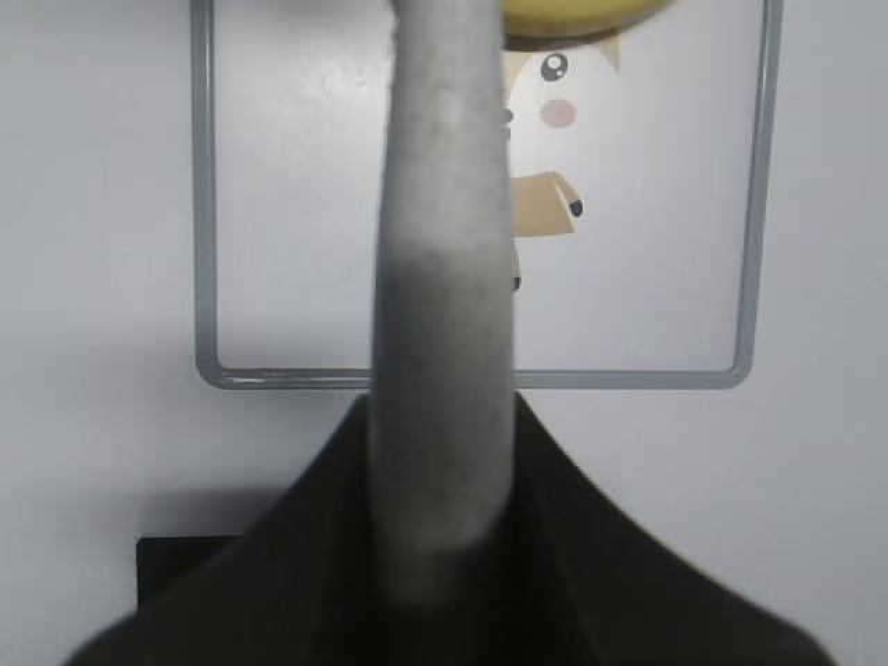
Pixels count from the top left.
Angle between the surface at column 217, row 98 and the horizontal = 7°
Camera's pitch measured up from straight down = 12°
